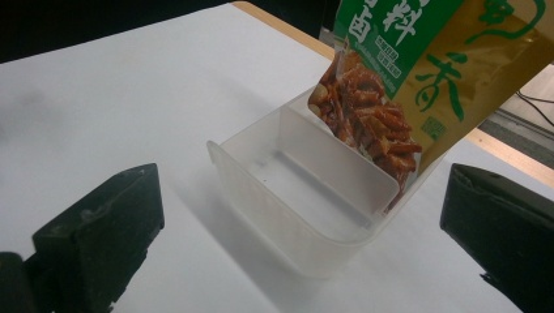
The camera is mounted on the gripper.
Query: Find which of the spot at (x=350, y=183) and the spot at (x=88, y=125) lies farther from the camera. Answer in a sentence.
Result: The spot at (x=88, y=125) is the farther one.
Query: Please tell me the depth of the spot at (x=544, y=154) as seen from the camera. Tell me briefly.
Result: 123.5 cm or so.
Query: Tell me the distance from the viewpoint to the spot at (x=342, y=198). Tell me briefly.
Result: Around 27.8 cm.
